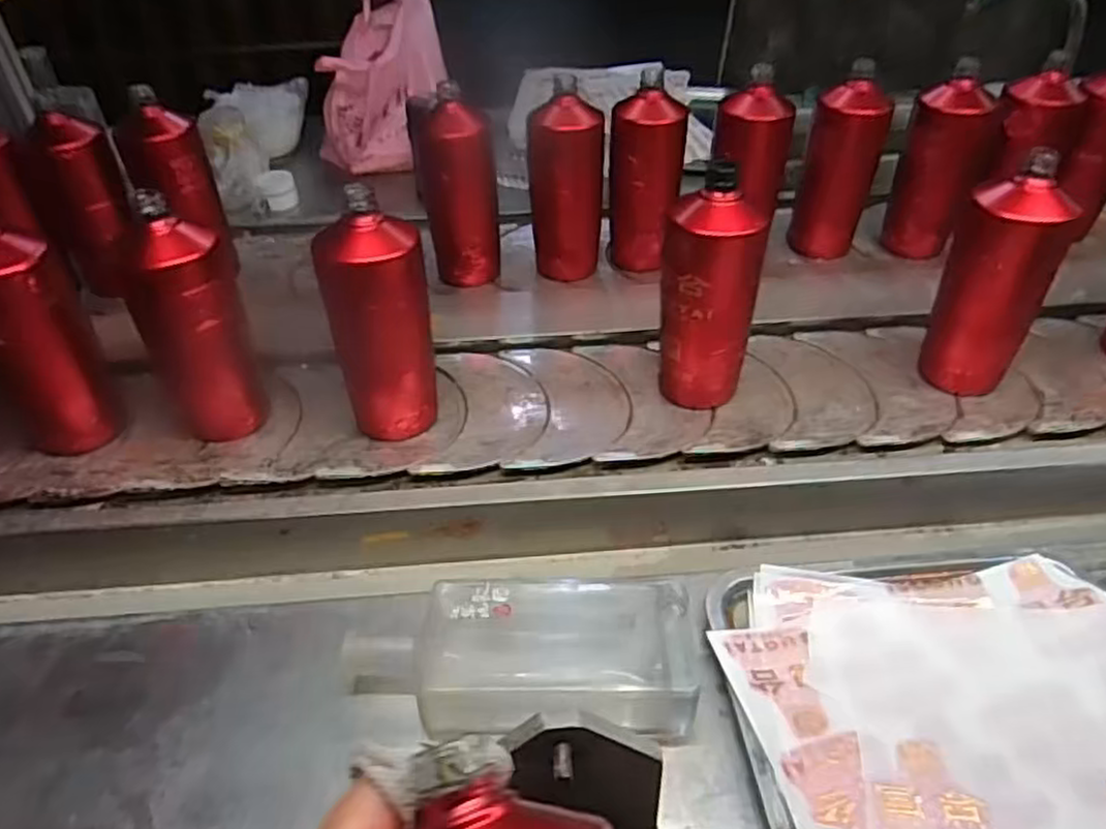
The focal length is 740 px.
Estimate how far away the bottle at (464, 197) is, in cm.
81.2
